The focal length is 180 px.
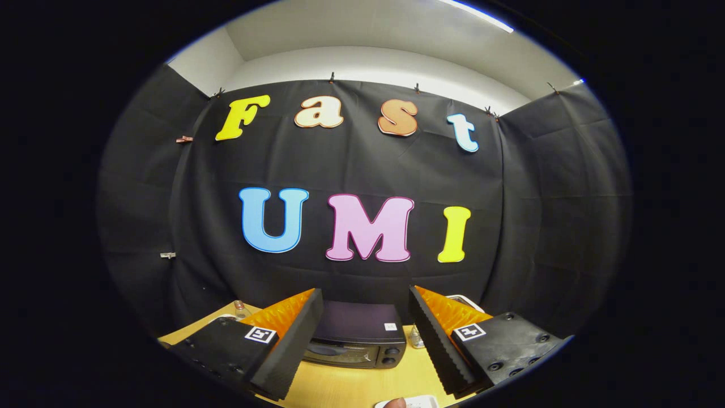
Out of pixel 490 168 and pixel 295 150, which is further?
pixel 490 168

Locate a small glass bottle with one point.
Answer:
(241, 309)

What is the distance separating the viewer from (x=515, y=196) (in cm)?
107.6

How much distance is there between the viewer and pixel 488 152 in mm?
1180

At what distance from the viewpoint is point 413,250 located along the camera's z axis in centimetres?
93.8

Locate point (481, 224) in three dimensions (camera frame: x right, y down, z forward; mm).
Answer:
(775, 132, 1070)

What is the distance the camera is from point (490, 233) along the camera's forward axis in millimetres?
1082

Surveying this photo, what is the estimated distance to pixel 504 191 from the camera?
1.16 meters

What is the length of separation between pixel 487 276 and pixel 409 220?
2.753 ft

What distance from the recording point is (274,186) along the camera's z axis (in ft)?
2.77

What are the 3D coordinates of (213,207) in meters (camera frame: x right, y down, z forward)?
(-0.878, -0.001, 0.760)

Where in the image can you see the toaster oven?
(355, 337)

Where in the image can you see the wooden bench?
(351, 388)

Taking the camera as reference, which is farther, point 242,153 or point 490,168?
point 490,168

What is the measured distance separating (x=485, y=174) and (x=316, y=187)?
1.18 meters

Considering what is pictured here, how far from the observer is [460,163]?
3.599 ft

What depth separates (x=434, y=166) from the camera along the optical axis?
41.33 inches

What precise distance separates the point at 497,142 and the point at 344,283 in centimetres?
172.1

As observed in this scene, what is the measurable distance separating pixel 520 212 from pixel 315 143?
1526 mm
